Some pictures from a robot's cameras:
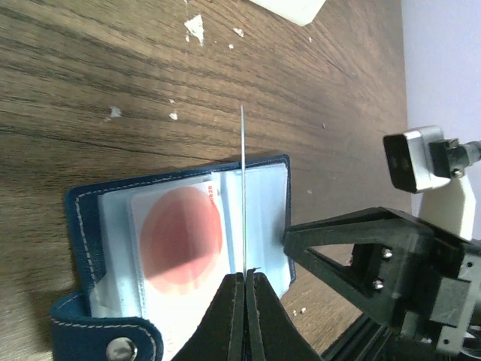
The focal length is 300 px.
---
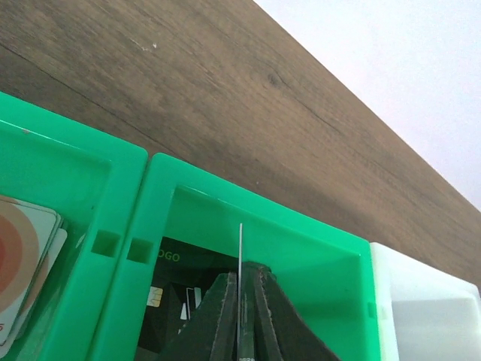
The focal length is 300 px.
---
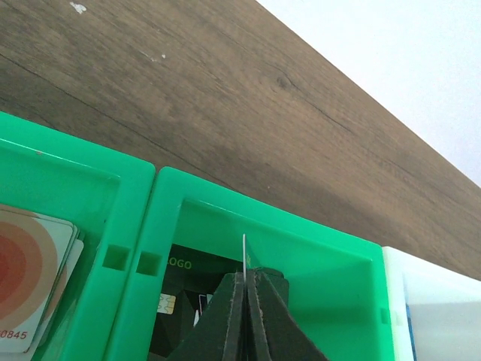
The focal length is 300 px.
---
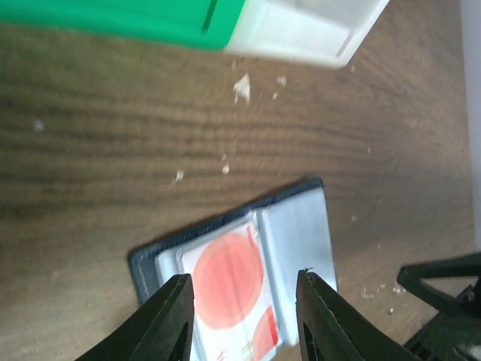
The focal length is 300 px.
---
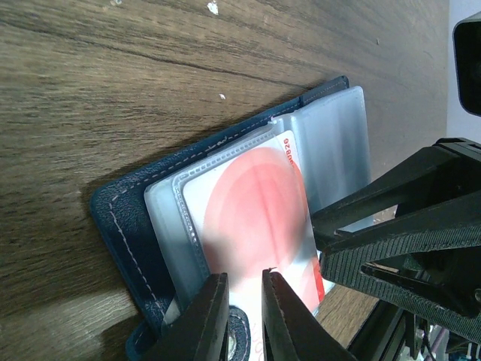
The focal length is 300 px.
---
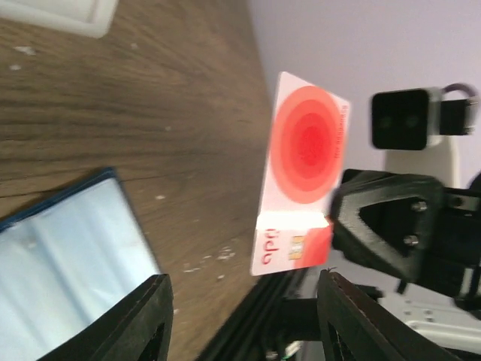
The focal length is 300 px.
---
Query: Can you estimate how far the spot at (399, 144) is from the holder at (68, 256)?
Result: 22.9 centimeters
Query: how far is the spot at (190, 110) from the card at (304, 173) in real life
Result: 26.1 centimeters
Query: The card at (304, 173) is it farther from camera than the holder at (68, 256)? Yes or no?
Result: No
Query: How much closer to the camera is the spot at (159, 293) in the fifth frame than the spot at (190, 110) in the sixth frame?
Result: 27.8 centimeters
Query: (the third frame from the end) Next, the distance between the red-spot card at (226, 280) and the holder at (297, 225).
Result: 6.7 centimeters
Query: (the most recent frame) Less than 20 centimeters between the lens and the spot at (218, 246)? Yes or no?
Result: No
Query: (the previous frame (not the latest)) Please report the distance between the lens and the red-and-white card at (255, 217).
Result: 10.5 centimeters
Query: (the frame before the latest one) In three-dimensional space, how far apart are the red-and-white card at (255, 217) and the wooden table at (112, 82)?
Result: 6.1 centimeters
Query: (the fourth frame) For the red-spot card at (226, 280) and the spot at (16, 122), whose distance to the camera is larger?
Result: The red-spot card at (226, 280)
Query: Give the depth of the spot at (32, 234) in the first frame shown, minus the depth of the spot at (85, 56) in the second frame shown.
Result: -8.2 centimeters
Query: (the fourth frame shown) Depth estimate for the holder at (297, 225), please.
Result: 20.7 centimeters
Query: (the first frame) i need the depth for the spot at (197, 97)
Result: 17.2 centimeters
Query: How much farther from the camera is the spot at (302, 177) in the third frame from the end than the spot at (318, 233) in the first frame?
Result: 4.1 centimeters
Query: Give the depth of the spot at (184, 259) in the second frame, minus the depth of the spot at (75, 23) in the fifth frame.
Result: 8.4 centimeters
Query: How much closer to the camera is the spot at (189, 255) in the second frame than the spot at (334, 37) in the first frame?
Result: 18.7 centimeters
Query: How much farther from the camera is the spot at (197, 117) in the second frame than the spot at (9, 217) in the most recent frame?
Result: 6.2 centimeters
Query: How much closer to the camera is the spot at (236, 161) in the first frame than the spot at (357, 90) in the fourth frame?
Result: 11.3 centimeters
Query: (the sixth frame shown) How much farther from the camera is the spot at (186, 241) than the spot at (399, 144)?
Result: 9.6 centimeters
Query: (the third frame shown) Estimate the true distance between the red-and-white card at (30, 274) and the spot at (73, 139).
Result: 7.4 centimeters
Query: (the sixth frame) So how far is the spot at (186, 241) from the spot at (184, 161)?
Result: 8.8 centimeters
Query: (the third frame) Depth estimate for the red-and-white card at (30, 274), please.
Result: 12.9 centimeters
